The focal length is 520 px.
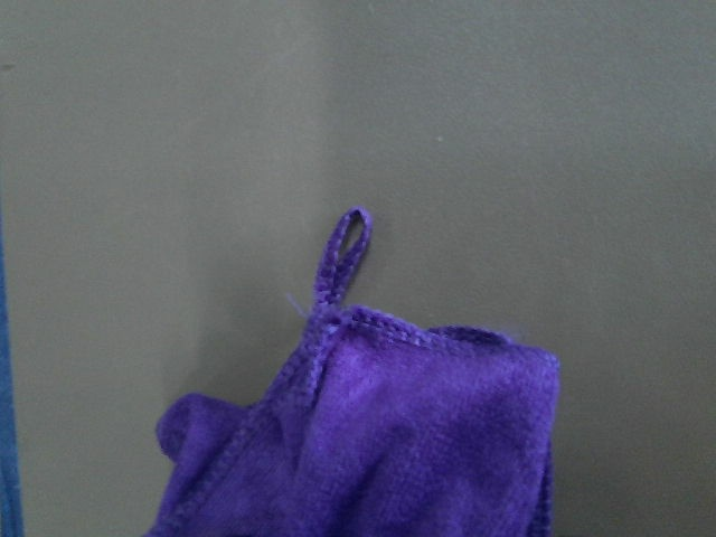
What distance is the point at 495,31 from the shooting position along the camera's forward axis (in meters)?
0.154

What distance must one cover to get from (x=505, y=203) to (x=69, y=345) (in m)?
0.167

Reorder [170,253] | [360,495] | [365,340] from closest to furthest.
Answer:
[360,495], [365,340], [170,253]

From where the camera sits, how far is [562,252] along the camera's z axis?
0.508 ft

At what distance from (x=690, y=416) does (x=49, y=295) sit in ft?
0.728

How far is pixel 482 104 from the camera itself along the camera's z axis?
157 mm

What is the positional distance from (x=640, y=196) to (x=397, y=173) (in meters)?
0.071

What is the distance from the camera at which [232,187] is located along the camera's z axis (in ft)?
0.580

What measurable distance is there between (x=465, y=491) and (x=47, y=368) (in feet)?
0.543

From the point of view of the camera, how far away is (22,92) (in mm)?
192

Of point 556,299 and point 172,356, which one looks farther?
point 172,356

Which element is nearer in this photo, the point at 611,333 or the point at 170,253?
the point at 611,333

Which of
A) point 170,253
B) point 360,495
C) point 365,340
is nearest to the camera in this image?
point 360,495

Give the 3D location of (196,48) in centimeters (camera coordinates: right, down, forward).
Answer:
(-5.5, -7.4, 17.6)

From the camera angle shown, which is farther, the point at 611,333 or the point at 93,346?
the point at 93,346

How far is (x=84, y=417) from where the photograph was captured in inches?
7.78

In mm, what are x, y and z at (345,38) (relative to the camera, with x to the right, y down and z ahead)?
(-5, -73, 164)

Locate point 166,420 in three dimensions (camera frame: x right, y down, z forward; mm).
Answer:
(-65, 51, 173)

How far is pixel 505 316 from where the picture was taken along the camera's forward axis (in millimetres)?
160

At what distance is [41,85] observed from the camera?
0.625 feet

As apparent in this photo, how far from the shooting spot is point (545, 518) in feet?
0.505

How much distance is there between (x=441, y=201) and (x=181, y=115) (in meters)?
0.094

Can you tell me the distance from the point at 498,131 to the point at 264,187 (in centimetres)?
7.7
